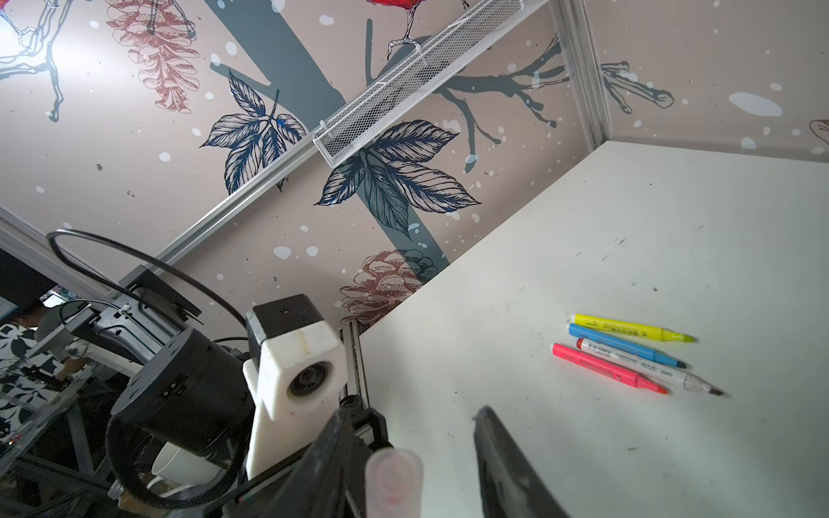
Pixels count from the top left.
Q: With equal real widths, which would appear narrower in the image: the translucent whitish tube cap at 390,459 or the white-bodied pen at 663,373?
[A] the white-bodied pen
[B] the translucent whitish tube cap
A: [A]
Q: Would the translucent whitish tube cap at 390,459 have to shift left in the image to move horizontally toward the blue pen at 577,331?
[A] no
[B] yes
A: [A]
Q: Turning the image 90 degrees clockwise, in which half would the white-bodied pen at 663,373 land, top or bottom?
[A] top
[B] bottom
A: [B]
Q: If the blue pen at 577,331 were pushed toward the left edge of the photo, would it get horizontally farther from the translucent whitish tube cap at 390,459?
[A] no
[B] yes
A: [A]
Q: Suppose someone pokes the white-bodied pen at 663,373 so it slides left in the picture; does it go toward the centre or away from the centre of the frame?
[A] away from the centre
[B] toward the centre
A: [B]
